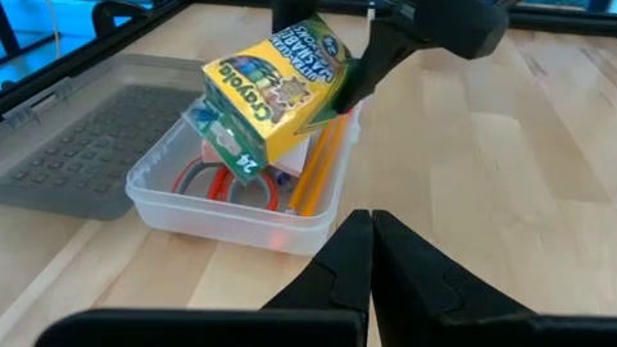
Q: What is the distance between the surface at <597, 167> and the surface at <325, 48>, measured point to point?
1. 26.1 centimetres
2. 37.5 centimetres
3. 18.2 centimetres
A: 1
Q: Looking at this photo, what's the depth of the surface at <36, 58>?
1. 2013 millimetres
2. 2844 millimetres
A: 2
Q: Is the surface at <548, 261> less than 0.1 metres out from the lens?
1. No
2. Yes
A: 1
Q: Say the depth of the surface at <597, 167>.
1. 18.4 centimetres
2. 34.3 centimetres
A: 2
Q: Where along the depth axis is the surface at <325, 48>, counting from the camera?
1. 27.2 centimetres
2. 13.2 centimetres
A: 1
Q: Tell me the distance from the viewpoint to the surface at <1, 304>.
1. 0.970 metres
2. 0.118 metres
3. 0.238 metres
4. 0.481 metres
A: 3
